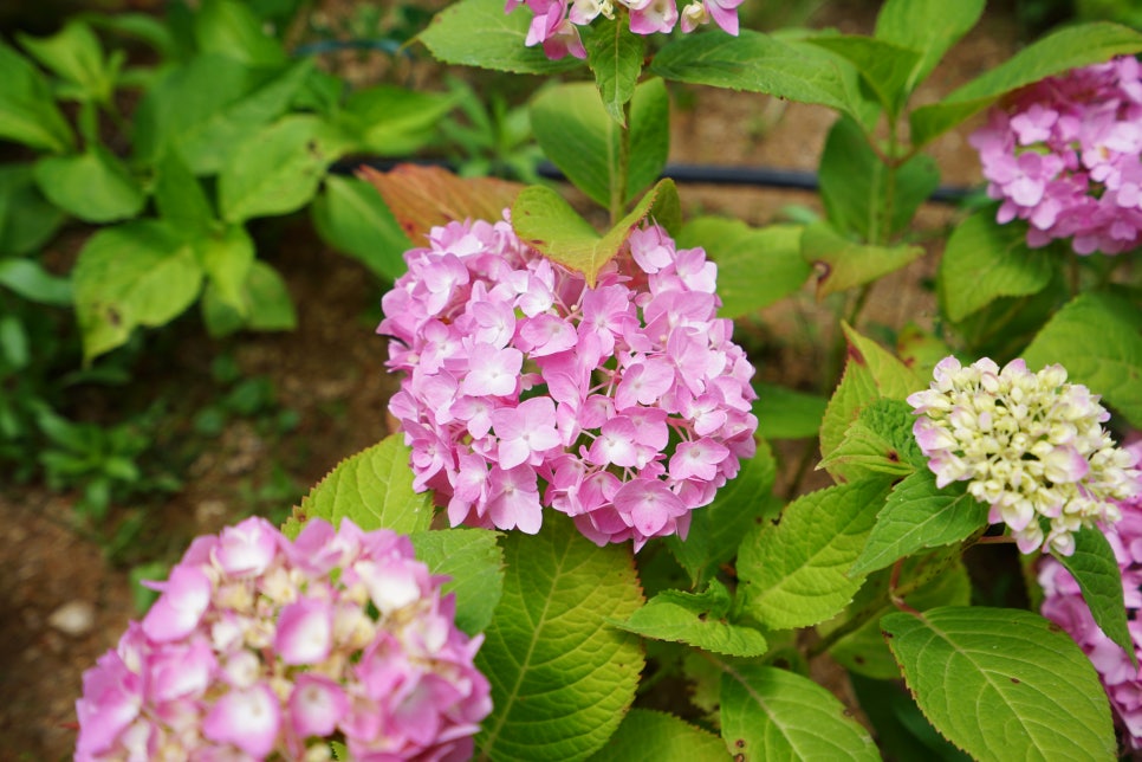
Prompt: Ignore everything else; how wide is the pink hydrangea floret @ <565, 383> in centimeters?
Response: 15.1 cm

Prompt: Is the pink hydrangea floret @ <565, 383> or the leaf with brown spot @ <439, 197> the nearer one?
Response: The pink hydrangea floret

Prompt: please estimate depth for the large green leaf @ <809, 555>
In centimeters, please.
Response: 56.8 cm

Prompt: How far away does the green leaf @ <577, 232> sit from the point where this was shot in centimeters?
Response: 57.1 cm

